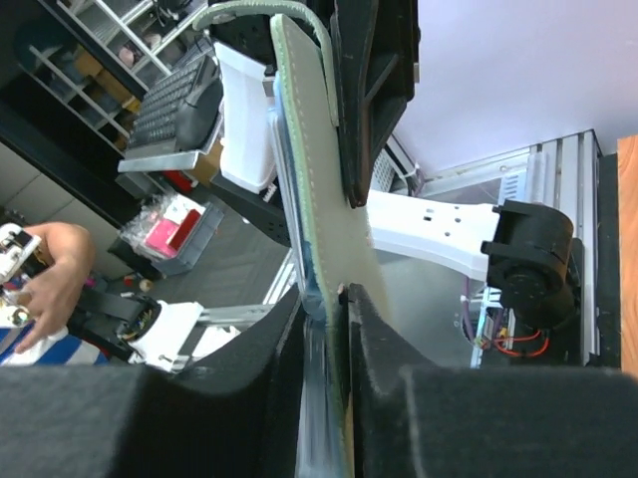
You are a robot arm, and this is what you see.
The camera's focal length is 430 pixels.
Prompt: With the spot at pixel (335, 66) as zero, what's the depth of the spot at pixel (394, 121)? Report lengths in cm. Number only.
Response: 4.4

Prompt: What is the distance between the spot at pixel (148, 294) and the spot at pixel (335, 66), measured point to point? Report lengths in cm. Number only.
Response: 393.1

Prompt: the depth at the spot at pixel (66, 77)? Report lengths in cm. Number only.
Response: 409.2

Prompt: What's the camera-distance offset of the spot at pixel (148, 294) beyond the spot at pixel (78, 388)? Report lengths in cm. Number only.
Response: 373.5

Prompt: Where along the depth axis is the spot at pixel (422, 94), counting from the camera? Report lengths in cm. Number only.
Response: 66.1

Prompt: What's the range from the camera to the spot at pixel (113, 66)? Report lengths in cm. Number only.
Response: 396.3

